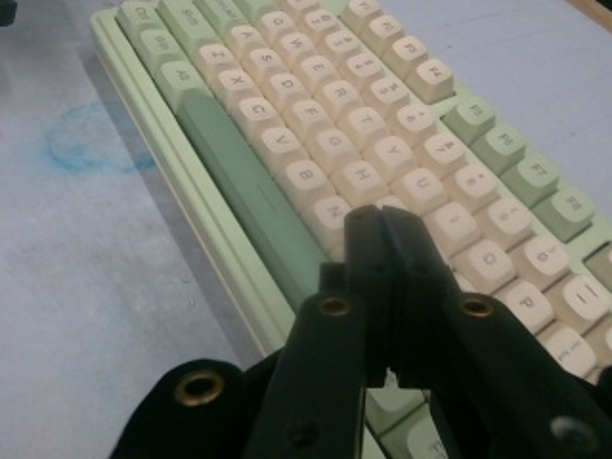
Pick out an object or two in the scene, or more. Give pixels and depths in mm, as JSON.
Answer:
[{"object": "dark green space bar", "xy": [249, 186], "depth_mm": 149}]

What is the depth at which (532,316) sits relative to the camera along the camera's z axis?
0.426 ft

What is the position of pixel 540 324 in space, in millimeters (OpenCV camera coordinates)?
(77, 31, 129)

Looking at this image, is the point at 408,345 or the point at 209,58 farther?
the point at 209,58

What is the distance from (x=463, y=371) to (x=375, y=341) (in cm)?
2.0

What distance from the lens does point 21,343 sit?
5.46 inches

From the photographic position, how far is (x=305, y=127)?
0.168 meters

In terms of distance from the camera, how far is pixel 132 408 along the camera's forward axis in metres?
0.132

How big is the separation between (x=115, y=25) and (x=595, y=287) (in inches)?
9.02

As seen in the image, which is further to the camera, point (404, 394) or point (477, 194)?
point (477, 194)

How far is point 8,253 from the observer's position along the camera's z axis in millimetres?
155

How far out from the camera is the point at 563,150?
231mm

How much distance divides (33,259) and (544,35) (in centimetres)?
35.8

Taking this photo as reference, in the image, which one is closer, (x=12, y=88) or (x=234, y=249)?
(x=234, y=249)

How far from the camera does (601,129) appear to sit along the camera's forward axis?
0.814 ft

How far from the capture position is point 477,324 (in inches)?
2.57

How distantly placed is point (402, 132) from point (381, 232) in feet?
0.304

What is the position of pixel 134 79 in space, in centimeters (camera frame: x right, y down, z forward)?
(-7.2, -6.4, 18.3)
